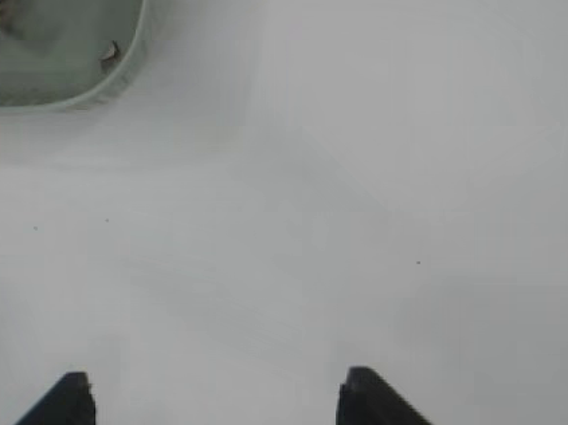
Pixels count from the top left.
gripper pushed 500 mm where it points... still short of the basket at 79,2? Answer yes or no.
No.
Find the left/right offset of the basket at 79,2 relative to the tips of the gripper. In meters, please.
Maybe 0.056 m to the left.
